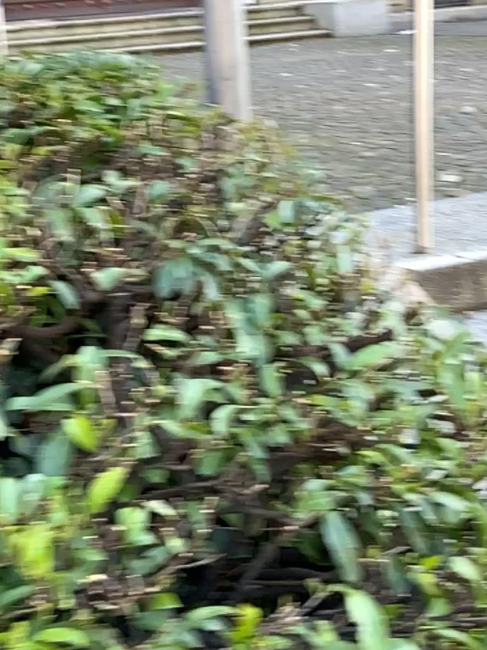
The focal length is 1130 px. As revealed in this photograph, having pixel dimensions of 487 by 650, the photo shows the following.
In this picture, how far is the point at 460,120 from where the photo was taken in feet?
15.9

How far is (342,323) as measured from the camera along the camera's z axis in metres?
1.78

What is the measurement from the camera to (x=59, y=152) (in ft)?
6.71

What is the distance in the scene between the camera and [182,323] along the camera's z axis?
1815 mm

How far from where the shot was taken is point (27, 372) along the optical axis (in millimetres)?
1577

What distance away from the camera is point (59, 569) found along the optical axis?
1310 millimetres

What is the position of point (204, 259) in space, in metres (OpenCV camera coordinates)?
(-0.06, -0.11, 1.82)

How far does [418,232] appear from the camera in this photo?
316cm

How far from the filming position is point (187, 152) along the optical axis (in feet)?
6.81

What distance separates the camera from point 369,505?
1507 millimetres

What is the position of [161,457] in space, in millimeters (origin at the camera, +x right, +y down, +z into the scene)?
(-107, 170, 1485)

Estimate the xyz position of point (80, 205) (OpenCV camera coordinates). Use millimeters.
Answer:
(-271, -198, 1870)
